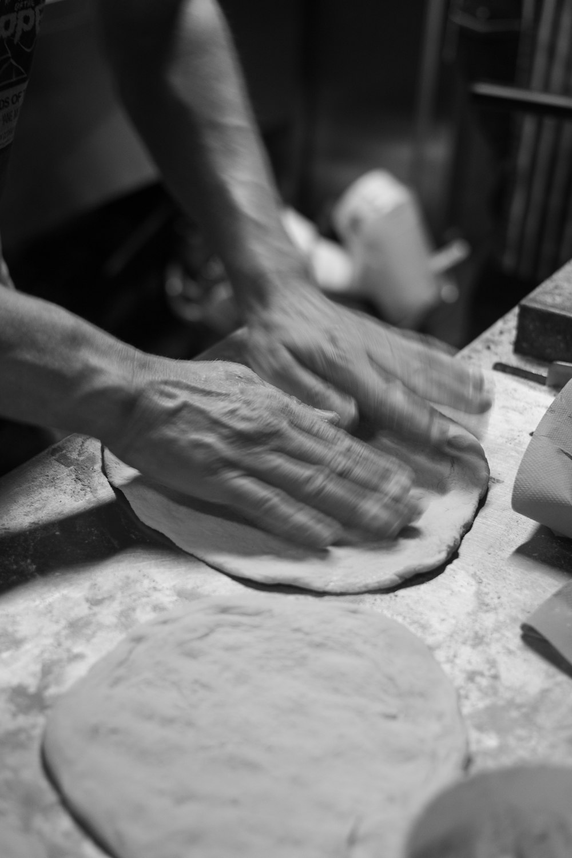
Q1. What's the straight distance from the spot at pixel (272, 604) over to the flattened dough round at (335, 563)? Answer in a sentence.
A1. The straight-line distance between the spot at pixel (272, 604) and the flattened dough round at (335, 563) is 5.9 centimetres.

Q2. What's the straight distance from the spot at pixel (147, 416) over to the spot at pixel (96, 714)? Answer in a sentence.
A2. The straight-line distance between the spot at pixel (147, 416) and the spot at pixel (96, 714) is 20.3 centimetres.

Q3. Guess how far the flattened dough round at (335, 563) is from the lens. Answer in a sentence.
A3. From the lens, the flattened dough round at (335, 563) is about 82.6 centimetres away.

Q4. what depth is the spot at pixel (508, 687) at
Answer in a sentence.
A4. From the viewpoint of this photo, the spot at pixel (508, 687) is 75.0 centimetres away.

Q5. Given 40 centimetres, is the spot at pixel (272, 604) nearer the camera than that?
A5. No

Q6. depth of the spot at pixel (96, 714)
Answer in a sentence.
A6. The distance between the lens and the spot at pixel (96, 714) is 72.2 centimetres.

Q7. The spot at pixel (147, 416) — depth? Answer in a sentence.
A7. The camera is separated from the spot at pixel (147, 416) by 82.5 centimetres.

